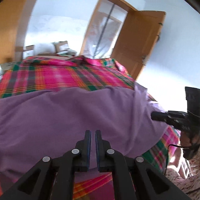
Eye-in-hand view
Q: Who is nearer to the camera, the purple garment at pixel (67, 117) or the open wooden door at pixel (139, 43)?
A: The purple garment
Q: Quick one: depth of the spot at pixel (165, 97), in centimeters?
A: Around 130.2 centimeters
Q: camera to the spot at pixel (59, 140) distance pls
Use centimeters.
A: Around 13.5 centimeters
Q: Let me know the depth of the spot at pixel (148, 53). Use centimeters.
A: Around 117.9 centimeters
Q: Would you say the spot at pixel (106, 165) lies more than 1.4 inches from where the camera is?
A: Yes
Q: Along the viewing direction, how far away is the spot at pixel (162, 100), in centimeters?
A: Around 134.9 centimeters
